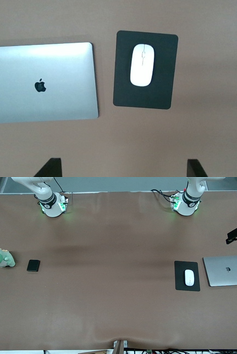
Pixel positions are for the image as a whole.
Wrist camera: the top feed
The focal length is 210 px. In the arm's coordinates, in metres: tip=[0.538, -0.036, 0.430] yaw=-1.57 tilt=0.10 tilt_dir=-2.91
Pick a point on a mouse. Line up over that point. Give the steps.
Mouse: at (141, 64)
Where the gripper would land: (130, 83)
Offset right in the picture ≈ 0.031 m
Offset up in the picture ≈ 0.055 m
Picture right, in the arm's axes = (cos(yaw), sin(yaw)) = (cos(-1.57), sin(-1.57)) = (0.001, -1.000)
Picture up, in the arm's axes = (-sin(yaw), cos(yaw)) = (1.000, 0.001)
Move = offset right * picture right + offset up * picture up = 0.031 * (0.001, -1.000) + 0.055 * (1.000, 0.001) = (0.055, -0.031) m
Goal = tip + move = (0.538, -0.036) + (0.055, -0.031) = (0.593, -0.067) m
Distance to move = sqrt(0.055^2 + (-0.031)^2) = 0.063 m
Lined up before moving (within 0.02 m)? 0.063 >= 0.02, so no
